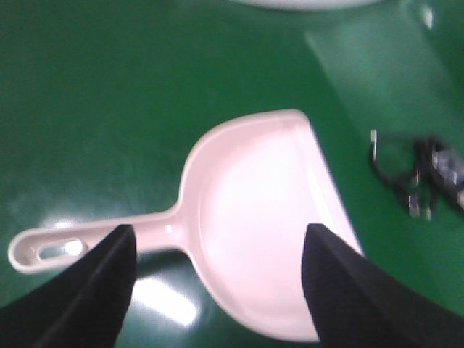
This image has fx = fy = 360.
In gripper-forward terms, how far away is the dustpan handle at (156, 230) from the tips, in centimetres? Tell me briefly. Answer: 15 centimetres in the pointing direction.
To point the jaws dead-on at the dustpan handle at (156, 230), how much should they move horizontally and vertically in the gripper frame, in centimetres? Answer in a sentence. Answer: The gripper should go 5 centimetres left and 9 centimetres down.
